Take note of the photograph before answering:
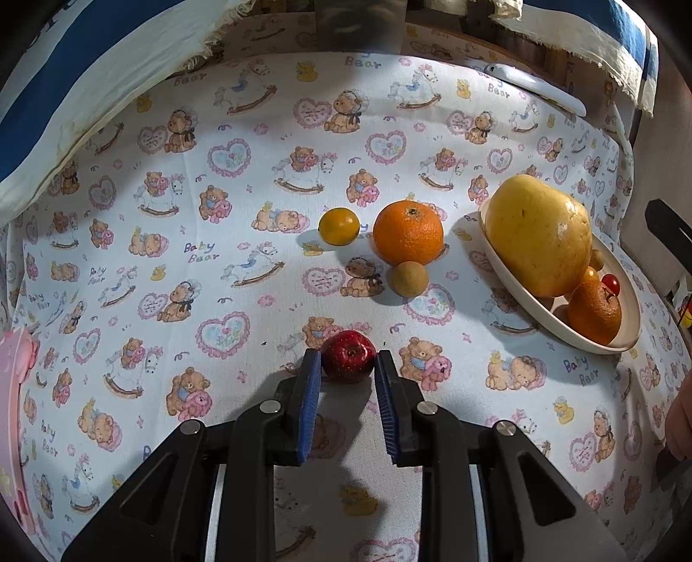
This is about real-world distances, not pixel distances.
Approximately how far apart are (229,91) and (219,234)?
0.398 ft

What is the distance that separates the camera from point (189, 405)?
0.116m

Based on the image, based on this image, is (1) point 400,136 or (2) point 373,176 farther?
(2) point 373,176

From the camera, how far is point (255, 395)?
0.407 ft

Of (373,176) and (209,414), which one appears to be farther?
(373,176)

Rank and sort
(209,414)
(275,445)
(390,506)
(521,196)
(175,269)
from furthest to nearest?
(175,269) → (521,196) → (209,414) → (390,506) → (275,445)

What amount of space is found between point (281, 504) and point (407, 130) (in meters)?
0.268

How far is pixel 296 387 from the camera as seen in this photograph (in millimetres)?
91

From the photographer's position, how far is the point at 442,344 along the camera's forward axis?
5.76 inches

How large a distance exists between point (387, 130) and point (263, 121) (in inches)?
3.96

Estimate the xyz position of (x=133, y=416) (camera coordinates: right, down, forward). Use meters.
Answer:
(-0.124, 0.075, 0.105)

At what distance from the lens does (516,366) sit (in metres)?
0.134

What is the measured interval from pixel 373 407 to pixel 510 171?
28.2cm

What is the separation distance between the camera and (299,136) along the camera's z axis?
0.181 m

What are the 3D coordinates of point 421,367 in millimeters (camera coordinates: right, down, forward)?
(42, 43, 137)

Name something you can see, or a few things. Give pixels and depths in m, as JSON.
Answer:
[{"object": "cream plate", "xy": [510, 277], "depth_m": 0.145}, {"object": "big yellow pomelo", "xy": [539, 234], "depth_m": 0.128}, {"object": "small tan fruit", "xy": [408, 279], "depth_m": 0.159}, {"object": "small yellow citrus", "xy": [338, 226], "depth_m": 0.188}, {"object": "small red fruit", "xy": [348, 356], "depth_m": 0.123}]

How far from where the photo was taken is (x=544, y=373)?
0.128 metres

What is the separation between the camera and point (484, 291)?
0.573 ft
